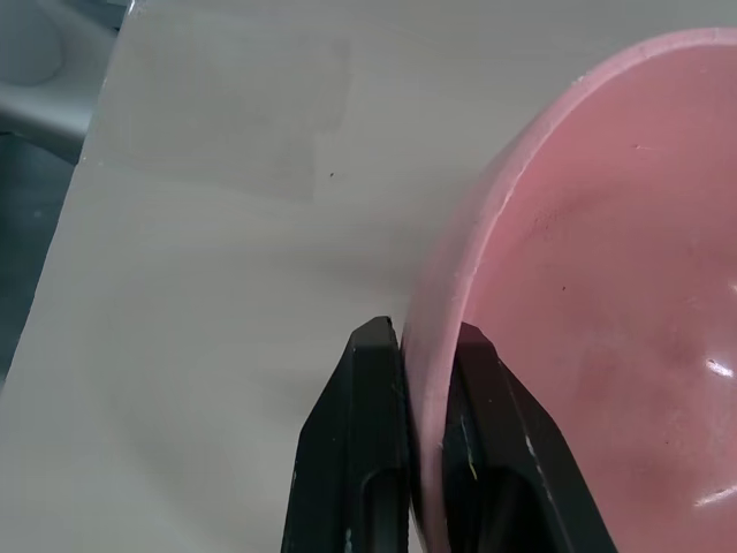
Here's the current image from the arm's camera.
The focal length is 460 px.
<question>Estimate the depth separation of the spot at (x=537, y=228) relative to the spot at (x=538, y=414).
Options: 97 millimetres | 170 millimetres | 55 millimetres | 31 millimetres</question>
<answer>55 millimetres</answer>
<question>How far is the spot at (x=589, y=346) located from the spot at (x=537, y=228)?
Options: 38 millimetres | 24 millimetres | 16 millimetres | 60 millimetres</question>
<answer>38 millimetres</answer>
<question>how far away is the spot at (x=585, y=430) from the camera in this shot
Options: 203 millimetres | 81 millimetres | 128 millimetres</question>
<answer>128 millimetres</answer>
